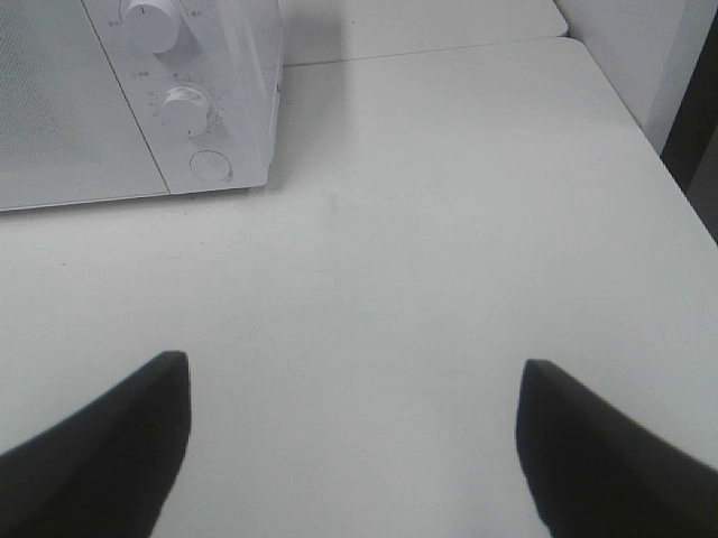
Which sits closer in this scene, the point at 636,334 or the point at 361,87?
the point at 636,334

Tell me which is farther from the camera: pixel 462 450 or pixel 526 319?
pixel 526 319

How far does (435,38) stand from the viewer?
0.699 m

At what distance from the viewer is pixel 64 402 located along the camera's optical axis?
0.411 metres

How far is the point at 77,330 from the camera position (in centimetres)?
45.3

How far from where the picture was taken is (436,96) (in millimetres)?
619

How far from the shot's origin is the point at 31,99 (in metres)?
0.441

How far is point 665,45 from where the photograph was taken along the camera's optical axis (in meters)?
0.502

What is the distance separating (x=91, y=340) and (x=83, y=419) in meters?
0.395

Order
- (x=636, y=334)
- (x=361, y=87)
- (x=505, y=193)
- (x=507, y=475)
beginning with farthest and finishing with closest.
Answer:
(x=361, y=87), (x=505, y=193), (x=636, y=334), (x=507, y=475)

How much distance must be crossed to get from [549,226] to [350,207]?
0.175 m

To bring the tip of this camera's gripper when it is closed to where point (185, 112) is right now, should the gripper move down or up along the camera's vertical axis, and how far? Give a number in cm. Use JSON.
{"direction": "up", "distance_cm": 13.8}

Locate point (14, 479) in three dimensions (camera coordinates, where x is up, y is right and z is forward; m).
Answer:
(-0.030, -0.045, 0.074)

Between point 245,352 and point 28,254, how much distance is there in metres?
0.242

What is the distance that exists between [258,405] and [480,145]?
329mm

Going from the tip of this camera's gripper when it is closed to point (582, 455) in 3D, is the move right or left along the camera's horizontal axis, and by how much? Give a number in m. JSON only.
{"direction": "right", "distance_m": 0.041}

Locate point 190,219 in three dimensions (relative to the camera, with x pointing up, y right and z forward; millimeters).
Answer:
(28, -159, 527)

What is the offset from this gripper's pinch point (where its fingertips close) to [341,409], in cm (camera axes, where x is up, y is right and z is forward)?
(-8.0, -1.3, 26.7)

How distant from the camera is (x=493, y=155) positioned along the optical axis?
1.792ft

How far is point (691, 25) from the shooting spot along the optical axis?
476 mm

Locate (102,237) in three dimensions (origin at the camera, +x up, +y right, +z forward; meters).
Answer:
(0.011, -0.237, 0.521)

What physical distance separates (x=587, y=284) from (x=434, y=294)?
0.117m

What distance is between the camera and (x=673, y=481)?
7.8 centimetres

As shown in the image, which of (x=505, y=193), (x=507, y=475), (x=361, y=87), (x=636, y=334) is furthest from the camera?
(x=361, y=87)

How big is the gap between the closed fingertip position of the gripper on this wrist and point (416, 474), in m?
0.260

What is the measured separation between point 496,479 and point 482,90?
0.420m

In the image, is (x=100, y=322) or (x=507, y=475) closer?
(x=507, y=475)
